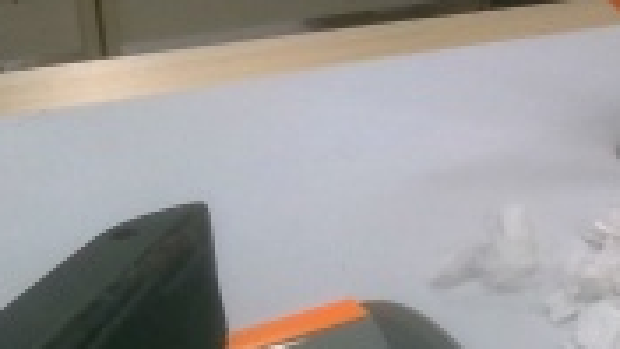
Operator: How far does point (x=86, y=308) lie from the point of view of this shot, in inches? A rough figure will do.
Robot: Around 3in.
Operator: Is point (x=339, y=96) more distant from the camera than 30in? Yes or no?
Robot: No.
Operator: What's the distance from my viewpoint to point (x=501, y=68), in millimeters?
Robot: Around 458mm.
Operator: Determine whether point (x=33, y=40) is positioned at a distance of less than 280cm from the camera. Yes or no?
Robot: Yes.
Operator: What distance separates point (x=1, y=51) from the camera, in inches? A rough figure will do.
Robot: Around 57in.
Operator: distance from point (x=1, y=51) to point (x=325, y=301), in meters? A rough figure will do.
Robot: Around 1.30m.
